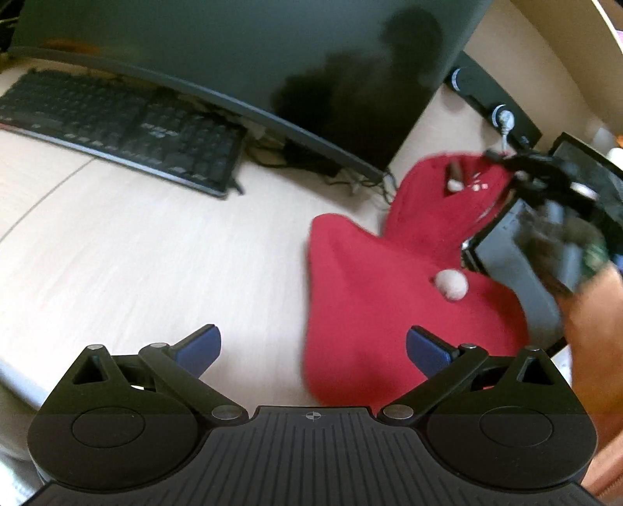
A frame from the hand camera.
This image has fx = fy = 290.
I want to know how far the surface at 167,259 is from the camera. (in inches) 9.1 in
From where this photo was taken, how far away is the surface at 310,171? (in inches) 19.6 in
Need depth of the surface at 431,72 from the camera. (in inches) 11.9 in
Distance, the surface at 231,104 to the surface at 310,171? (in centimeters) 21.0 cm
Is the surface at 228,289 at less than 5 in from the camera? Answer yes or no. No
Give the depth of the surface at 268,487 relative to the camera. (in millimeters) 37 mm
